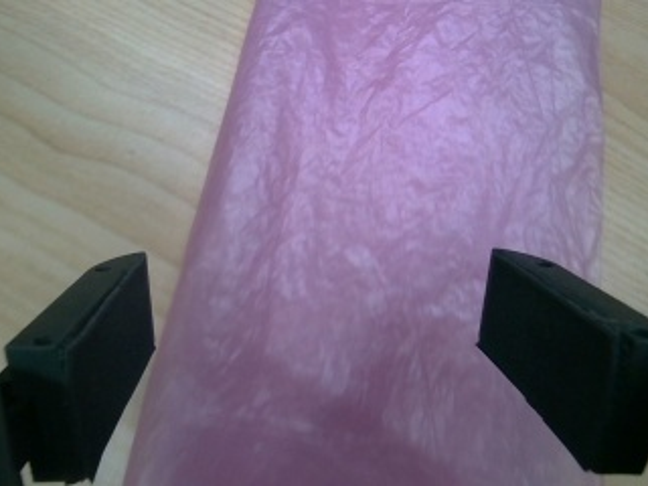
<question>Looking at this photo, what's the depth of the pink bag @ column 399, row 233?</question>
<answer>12cm</answer>
<question>Looking at this photo, what's the depth of pixel column 505, row 86?</question>
<answer>16cm</answer>
<question>Looking at this photo, what's the depth of pixel column 207, row 406?</question>
<answer>10cm</answer>
<question>Looking at this photo, what's the depth of pixel column 606, row 197?</question>
<answer>15cm</answer>
<question>Looking at this photo, what's the depth of pixel column 416, row 302?</question>
<answer>11cm</answer>
<question>Looking at this photo, what's the depth of pixel column 509, row 150?</question>
<answer>15cm</answer>
